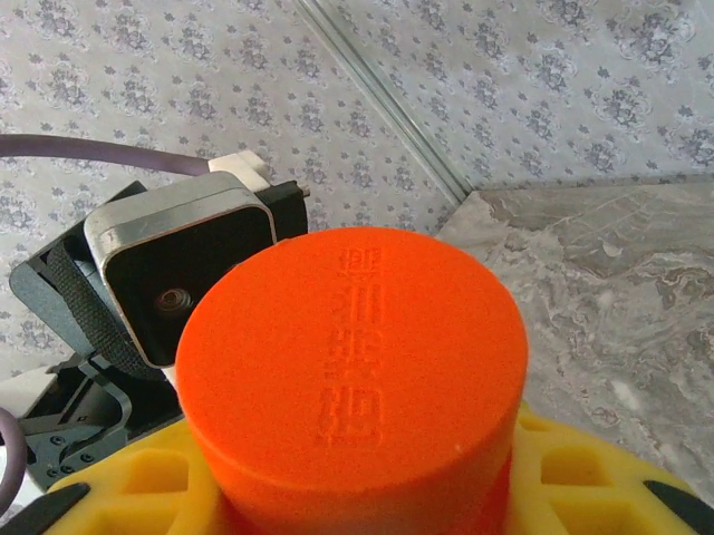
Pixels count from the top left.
Quick one: fingertip distance to the cap at [351, 358] in centimetres? A rough figure will do.
4 centimeters
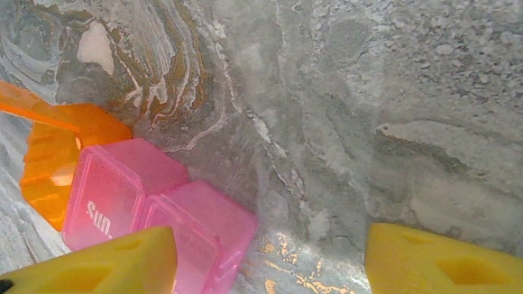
Quick one: fingertip distance to the containers at [133, 197] in centimetres? A rough figure will do.
4 centimeters
